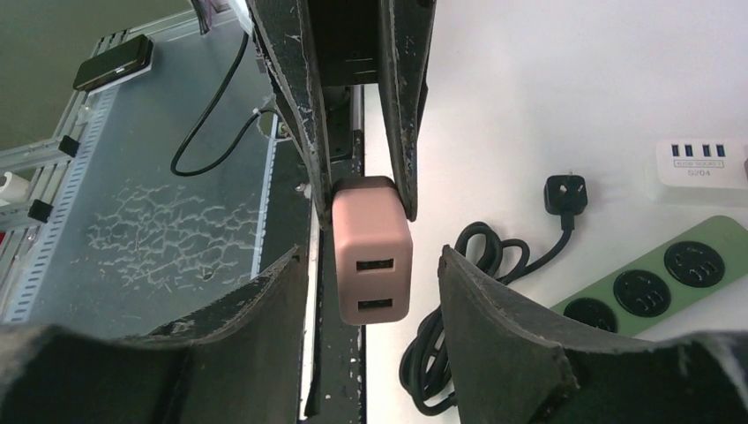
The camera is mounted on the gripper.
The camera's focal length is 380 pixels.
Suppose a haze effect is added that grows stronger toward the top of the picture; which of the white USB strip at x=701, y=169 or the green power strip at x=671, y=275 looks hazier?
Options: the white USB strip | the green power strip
the white USB strip
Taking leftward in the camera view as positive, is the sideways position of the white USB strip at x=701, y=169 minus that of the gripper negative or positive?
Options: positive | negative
negative
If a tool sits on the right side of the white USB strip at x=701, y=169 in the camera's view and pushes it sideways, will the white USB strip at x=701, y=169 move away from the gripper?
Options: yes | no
no
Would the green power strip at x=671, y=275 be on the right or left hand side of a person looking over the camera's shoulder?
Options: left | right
right
